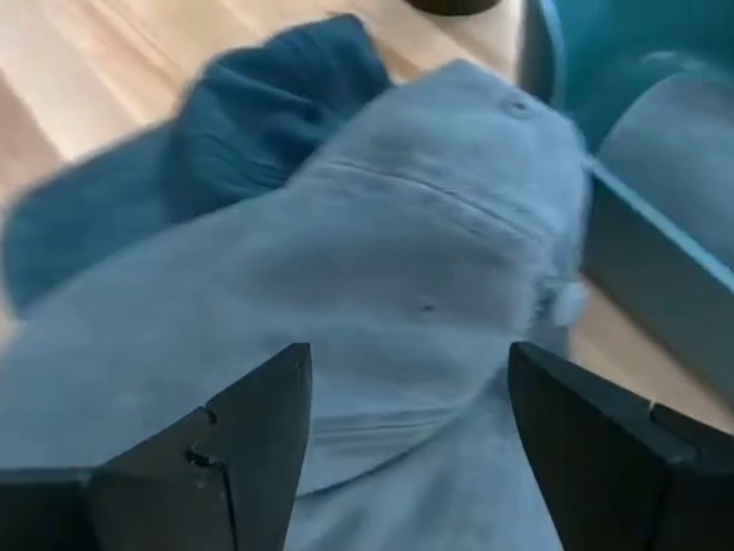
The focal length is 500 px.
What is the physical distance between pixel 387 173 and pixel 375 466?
0.083 meters

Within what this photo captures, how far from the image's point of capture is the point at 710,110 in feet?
0.716

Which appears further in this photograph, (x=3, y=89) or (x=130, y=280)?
(x=3, y=89)

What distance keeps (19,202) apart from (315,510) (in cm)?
18.6

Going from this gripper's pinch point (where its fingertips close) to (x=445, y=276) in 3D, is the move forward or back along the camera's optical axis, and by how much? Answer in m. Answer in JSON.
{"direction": "forward", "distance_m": 0.026}

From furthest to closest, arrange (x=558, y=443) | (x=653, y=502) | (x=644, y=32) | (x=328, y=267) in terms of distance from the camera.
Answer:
(x=644, y=32) > (x=328, y=267) > (x=558, y=443) > (x=653, y=502)

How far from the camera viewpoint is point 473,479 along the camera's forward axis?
0.151 meters

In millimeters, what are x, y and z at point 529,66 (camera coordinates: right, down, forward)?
(57, -73, 174)

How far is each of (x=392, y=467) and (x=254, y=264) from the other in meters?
0.071

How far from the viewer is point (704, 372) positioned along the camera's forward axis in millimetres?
196

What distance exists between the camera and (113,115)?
28.7cm

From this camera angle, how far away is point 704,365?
7.53 inches

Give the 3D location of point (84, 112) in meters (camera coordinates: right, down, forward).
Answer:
(-0.164, -0.095, 0.289)

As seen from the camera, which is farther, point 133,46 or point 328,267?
point 133,46

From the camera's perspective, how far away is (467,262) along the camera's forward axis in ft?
0.436

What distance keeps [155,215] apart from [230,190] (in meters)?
0.035

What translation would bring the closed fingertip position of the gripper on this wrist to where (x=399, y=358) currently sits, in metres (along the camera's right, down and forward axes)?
(-0.002, 0.004, 0.030)

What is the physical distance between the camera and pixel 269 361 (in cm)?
9.3

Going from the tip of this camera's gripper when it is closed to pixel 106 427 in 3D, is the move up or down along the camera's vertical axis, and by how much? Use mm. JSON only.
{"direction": "down", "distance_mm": 28}

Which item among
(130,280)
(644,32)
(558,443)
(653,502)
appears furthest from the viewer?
(644,32)

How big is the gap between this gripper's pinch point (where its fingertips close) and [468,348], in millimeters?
37

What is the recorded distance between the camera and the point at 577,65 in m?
0.245

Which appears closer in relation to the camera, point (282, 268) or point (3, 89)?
point (282, 268)

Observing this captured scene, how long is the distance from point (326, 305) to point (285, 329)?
0.014 m

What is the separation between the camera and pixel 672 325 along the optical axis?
193 millimetres

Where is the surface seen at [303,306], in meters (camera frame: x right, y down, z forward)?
(-0.017, 0.009, 0.137)

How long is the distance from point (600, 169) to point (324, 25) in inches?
6.04
